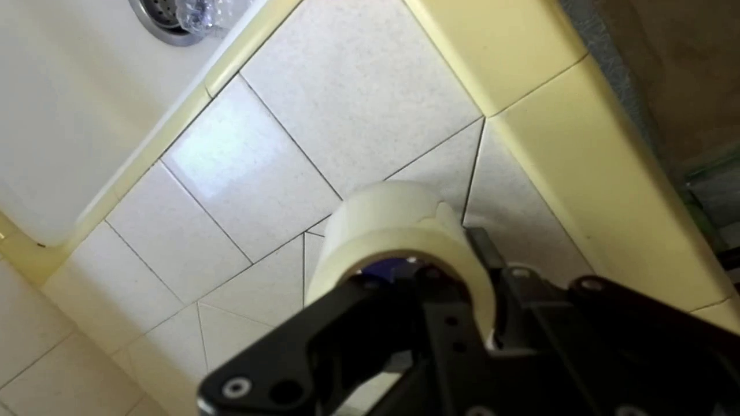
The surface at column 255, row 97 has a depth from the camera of 0.265 meters.
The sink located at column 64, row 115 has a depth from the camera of 0.455 meters.
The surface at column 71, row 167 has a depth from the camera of 0.445 meters.
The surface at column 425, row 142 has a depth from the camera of 0.242 meters.
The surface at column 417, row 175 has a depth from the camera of 0.254 meters.
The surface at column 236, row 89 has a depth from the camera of 0.267 meters.
